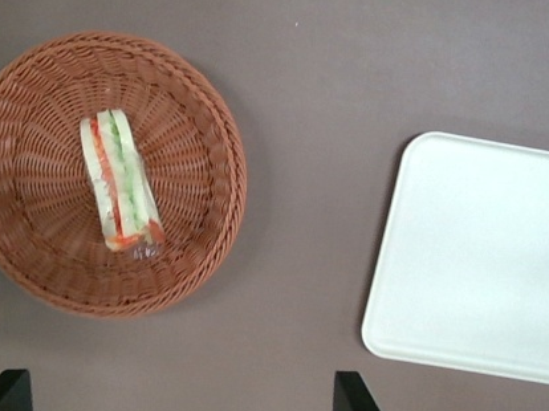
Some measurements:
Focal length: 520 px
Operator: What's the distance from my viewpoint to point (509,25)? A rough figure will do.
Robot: That's 57 cm.
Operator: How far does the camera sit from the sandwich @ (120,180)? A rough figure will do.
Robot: About 48 cm from the camera.
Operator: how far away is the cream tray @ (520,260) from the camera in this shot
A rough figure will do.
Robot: The depth is 61 cm.
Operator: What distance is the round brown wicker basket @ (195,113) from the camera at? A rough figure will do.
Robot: Close to 54 cm.
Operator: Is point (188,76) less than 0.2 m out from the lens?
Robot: no
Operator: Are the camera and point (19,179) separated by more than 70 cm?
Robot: no
